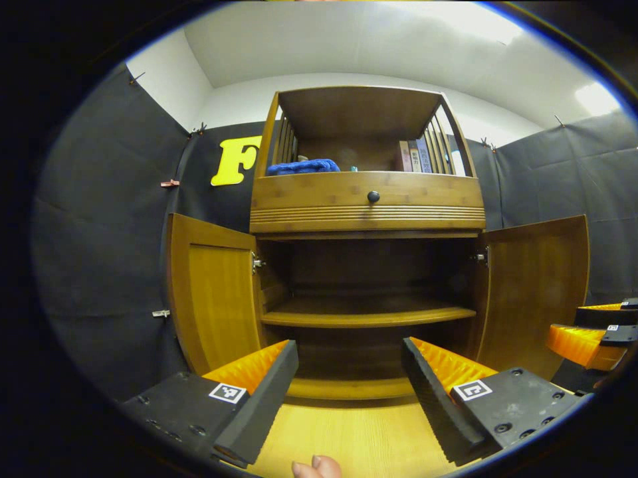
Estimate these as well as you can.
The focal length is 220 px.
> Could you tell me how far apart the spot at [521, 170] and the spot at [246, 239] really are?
149.0 centimetres
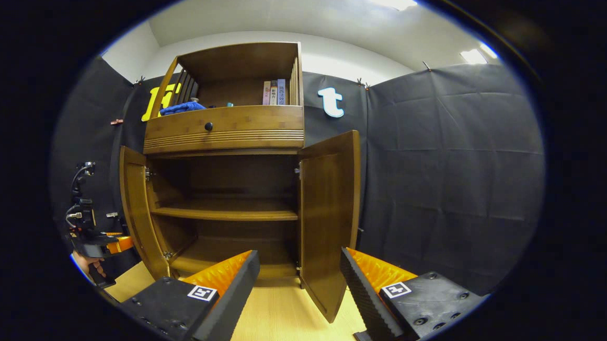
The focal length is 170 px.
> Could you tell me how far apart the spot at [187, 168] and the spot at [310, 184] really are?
69.7 centimetres
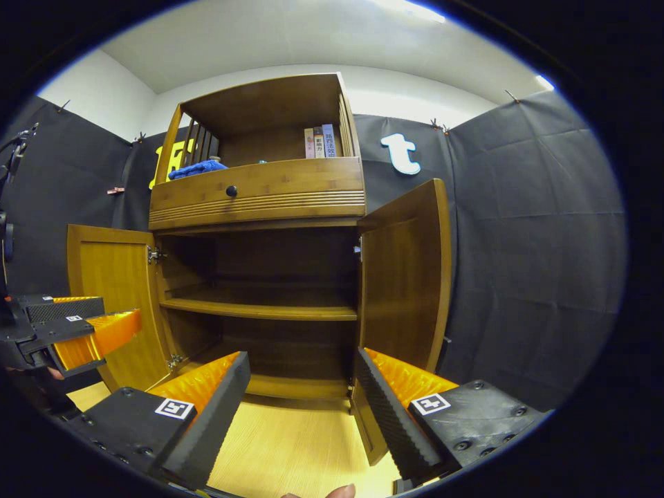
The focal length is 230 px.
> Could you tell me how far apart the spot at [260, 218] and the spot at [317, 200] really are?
12.5 centimetres
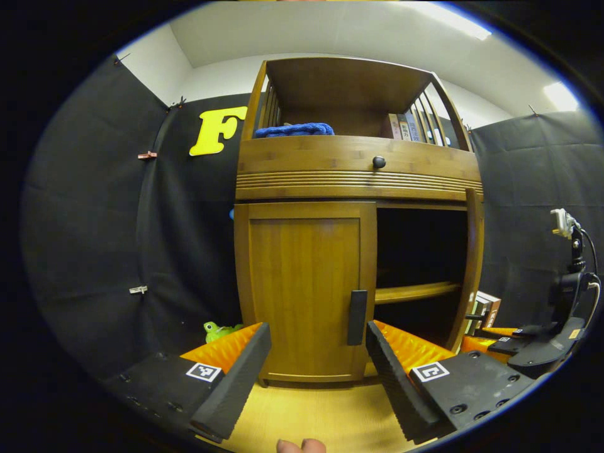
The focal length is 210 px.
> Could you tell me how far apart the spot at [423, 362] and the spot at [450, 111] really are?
69.1 centimetres
